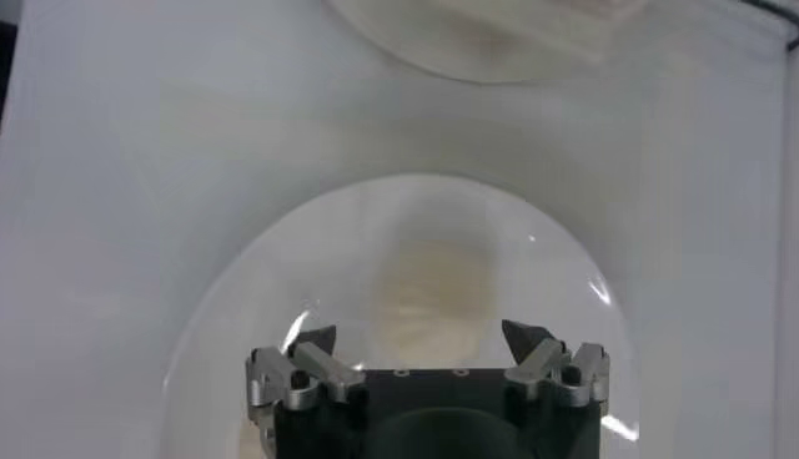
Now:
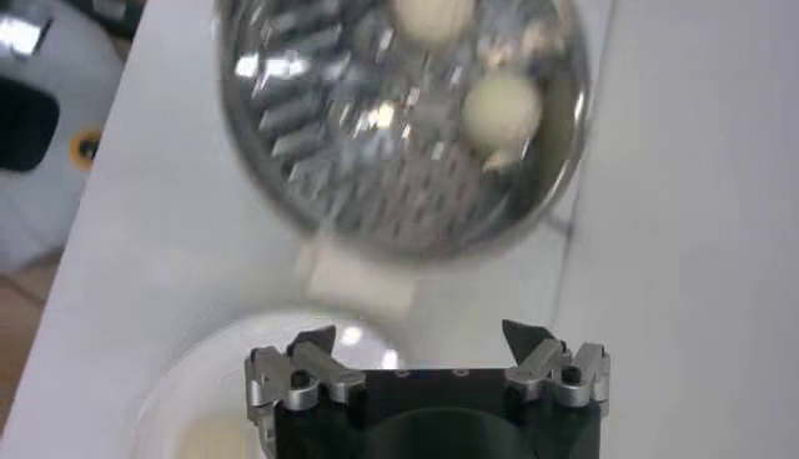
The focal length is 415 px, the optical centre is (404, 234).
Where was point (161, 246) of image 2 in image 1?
[171, 84]
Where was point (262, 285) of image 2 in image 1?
[353, 142]
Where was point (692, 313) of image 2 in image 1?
out of view
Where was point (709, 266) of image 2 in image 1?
out of view
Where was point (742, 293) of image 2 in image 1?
out of view
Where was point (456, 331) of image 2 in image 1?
[673, 202]
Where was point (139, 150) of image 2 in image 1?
out of view
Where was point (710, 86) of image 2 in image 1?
out of view
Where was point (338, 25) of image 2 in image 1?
out of view
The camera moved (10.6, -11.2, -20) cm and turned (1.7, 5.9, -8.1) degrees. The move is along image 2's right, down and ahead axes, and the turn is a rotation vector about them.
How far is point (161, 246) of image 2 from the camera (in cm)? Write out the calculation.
Same point in image 1: (171, 84)
Lens distortion: small
Without the rotation = (171, 84) rotated by (-1.7, -5.9, 8.1) degrees = (139, 53)
Parallax in y = 53 − 246 = -193 px
Pixels from centre = 53 − 234 = -181 px
Depth = (focal length × move down − pixels from centre × move ahead) / parallax = (415 × (-11.2) − (-181) × (-20)) / (-193) = (-4648 − 3620) / (-193) = -8268 / (-193) = 42.8 cm
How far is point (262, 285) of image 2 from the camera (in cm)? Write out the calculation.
Same point in image 1: (353, 142)
Lens distortion: small
Without the rotation = (353, 142) rotated by (-1.7, -5.9, 8.1) degrees = (322, 144)
Parallax in y = 144 − 285 = -141 px
Pixels from centre = 144 − 234 = -90 px
Depth = (focal length × move down − pixels from centre × move ahead) / parallax = (415 × (-11.2) − (-90) × (-20)) / (-141) = (-4648 − 1800) / (-141) = -6448 / (-141) = 45.7 cm
